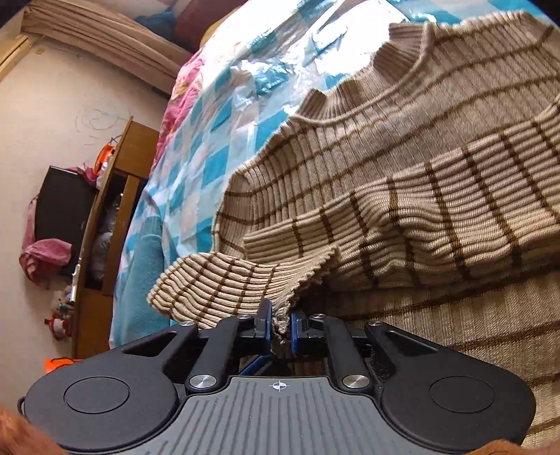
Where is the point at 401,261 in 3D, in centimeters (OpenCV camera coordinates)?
(6.6, 1.1, 13.3)

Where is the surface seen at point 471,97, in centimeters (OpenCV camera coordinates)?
(12.4, -9.4, 11.6)

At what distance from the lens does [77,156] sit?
4.570 feet

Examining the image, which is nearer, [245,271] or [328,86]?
[245,271]

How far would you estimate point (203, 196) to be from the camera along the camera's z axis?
0.35 metres

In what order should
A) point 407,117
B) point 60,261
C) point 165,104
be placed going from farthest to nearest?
point 165,104 > point 60,261 > point 407,117

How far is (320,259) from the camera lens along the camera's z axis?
0.519ft

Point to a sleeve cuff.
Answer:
[280,298]

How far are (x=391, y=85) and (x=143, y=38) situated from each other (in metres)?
2.35

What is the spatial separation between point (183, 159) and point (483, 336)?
0.58m

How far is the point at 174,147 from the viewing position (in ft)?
1.93

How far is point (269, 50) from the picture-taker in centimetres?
34.0

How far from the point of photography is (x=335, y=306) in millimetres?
168

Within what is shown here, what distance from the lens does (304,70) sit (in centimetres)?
27.7

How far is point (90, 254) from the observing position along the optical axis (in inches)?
40.94

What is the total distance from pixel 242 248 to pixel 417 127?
18.7cm

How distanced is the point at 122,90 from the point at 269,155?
237.3 cm

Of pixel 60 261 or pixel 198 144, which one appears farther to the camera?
pixel 60 261
